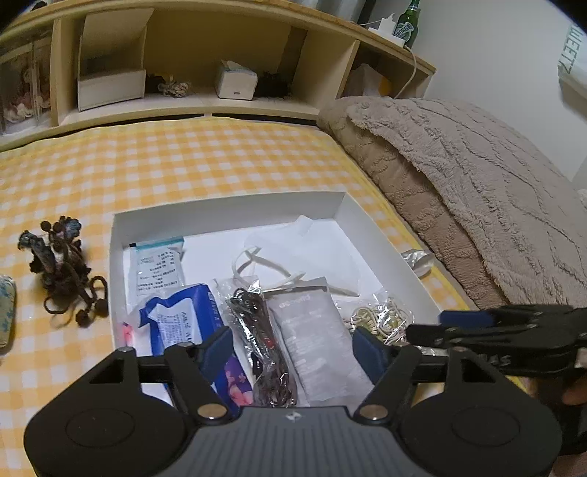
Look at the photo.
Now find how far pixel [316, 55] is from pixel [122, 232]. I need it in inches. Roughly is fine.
30 inches
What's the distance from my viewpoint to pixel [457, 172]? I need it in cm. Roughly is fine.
41 centimetres
